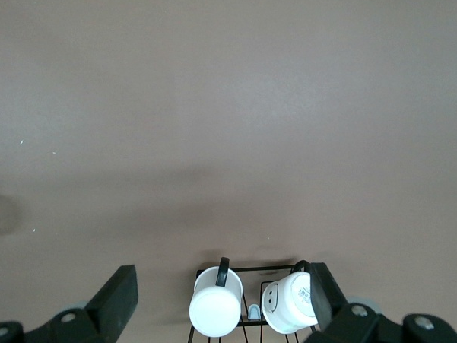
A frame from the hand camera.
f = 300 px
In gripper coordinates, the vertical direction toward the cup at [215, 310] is down.
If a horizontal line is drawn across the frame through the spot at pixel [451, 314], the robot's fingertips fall above it.
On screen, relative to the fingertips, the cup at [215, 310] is lower.
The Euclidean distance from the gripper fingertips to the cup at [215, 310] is 37.7 cm.
